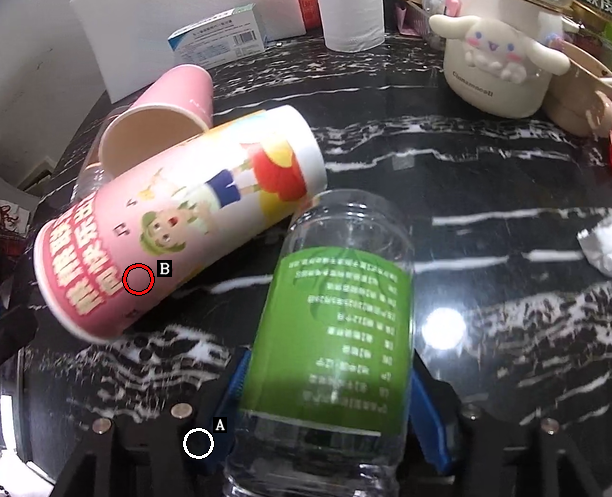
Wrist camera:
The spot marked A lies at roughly six centimetres from the camera.
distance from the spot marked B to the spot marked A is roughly nine centimetres
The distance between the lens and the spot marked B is thirteen centimetres.
